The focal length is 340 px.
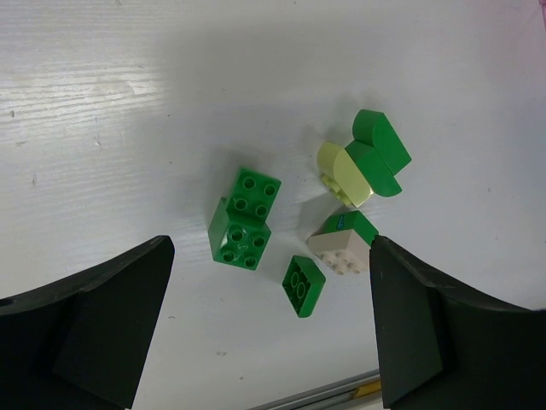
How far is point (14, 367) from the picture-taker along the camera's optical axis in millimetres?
66

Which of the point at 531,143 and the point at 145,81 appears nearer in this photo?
the point at 145,81

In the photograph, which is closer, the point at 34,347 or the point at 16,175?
the point at 34,347

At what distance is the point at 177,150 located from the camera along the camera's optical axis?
241 millimetres

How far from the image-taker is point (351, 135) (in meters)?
0.273

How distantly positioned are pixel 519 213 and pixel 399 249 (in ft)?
1.040

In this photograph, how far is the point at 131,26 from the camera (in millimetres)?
208

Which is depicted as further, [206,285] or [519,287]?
[519,287]

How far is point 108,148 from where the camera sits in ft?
0.751

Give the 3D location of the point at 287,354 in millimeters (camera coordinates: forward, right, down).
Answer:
(337, 15, 148)

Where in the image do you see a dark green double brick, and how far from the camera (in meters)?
[243, 218], 0.233 meters

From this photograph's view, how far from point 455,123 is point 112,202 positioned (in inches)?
11.53

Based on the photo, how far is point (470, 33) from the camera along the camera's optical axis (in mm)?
269

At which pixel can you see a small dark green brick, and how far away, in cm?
(303, 284), 27.6 cm

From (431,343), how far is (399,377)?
3.1 cm

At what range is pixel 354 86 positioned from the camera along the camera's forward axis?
0.851ft

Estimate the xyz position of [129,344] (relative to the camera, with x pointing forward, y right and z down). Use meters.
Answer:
(0.109, -0.047, 0.045)

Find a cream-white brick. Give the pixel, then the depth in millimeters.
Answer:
[340, 251], 258 millimeters

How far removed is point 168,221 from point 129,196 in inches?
1.34

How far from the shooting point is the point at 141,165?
0.782 ft
